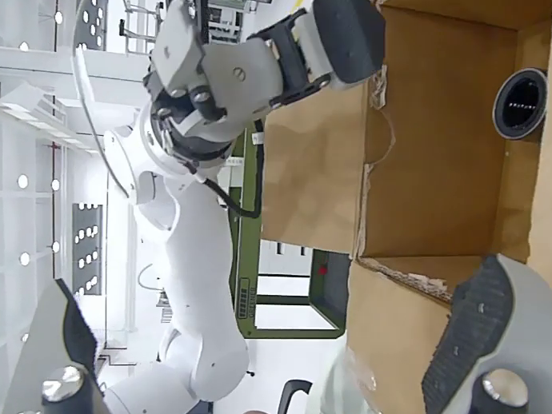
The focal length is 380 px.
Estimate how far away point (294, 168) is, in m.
0.391
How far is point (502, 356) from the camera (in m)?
0.076
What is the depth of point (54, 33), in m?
6.129
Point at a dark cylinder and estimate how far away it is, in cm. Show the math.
Position in the image: (522, 102)
Edge pixels: (516, 140), (523, 69)
Span in pixels = √((523 - 516)² + (140 - 69)²) = 71 px
Real span ≈ 5.1 cm
Depth = focal length × real span / span in pixels = 380 × 5.1 / 71 = 27.3 cm
